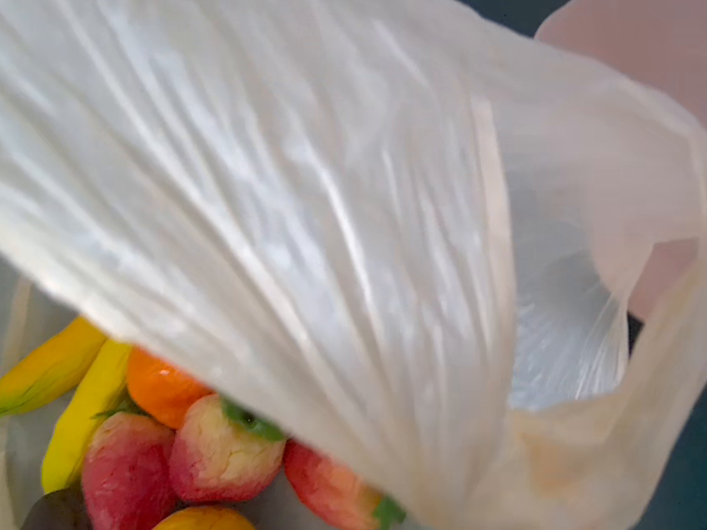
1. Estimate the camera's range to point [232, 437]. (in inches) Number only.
10.3
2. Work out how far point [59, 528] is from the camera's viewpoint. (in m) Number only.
0.284
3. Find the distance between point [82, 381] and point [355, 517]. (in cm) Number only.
18.1
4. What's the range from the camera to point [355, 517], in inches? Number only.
9.3
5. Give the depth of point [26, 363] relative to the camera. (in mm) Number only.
332
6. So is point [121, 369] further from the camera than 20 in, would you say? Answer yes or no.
no
